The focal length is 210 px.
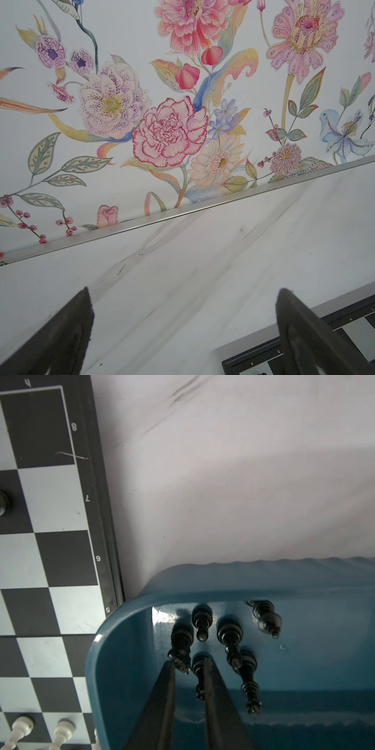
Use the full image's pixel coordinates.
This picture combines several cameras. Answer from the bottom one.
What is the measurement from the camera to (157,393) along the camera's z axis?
0.120 meters

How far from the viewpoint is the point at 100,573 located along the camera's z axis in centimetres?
13.9

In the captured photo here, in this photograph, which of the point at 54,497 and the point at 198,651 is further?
the point at 198,651

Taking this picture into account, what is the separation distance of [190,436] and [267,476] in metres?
0.054

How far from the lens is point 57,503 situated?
0.126 metres

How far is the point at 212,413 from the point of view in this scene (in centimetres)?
12.2

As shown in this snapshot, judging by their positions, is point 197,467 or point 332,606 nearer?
point 197,467

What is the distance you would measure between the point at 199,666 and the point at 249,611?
0.058 meters

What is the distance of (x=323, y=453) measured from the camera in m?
0.126

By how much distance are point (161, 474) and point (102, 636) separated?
9.6 centimetres

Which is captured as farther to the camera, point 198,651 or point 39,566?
point 198,651

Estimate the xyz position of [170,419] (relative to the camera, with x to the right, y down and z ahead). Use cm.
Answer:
(-1.0, -8.2, 12.4)

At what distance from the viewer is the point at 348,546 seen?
0.144 m

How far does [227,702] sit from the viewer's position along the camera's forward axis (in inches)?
2.75

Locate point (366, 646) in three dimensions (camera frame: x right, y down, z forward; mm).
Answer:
(138, 60, 165)

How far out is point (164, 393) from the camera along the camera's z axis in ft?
0.395

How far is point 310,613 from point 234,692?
0.091 metres
